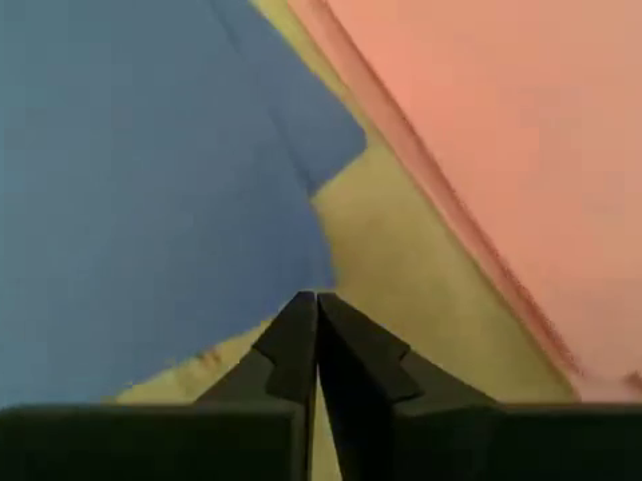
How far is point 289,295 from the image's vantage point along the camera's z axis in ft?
0.394

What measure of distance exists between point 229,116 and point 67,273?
0.223 ft

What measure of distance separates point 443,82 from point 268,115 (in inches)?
1.86

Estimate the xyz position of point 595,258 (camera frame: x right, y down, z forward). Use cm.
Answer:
(6.8, 0.4, 11.4)

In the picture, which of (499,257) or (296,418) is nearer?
(296,418)

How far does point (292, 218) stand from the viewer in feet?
0.396

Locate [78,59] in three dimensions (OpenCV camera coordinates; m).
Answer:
(-0.074, -0.056, 0.126)

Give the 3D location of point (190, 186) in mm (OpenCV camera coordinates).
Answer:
(-38, -16, 123)

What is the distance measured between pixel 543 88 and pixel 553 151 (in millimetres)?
16

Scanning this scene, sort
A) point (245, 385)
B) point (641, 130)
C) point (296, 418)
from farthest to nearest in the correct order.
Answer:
1. point (641, 130)
2. point (245, 385)
3. point (296, 418)

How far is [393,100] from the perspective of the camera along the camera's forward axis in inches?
4.67

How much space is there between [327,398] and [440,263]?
0.047 m

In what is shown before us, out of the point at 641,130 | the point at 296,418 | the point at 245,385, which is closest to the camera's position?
the point at 296,418

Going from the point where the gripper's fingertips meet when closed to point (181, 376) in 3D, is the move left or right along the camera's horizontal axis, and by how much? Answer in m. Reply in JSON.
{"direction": "left", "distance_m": 0.040}

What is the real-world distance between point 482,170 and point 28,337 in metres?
0.140

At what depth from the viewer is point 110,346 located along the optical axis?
0.402 feet

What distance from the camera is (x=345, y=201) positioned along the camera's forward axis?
0.120 metres

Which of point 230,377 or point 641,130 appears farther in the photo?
point 641,130

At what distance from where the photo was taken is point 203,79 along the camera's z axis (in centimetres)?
12.3

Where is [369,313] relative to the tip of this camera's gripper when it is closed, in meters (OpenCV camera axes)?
(0.012, 0.001, 0.009)

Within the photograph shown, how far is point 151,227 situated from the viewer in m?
0.124

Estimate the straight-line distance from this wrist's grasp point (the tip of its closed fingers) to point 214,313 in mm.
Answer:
33

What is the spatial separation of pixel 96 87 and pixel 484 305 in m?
0.127

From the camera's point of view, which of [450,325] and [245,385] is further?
[450,325]

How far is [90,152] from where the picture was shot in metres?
0.125

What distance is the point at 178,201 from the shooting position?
123 millimetres
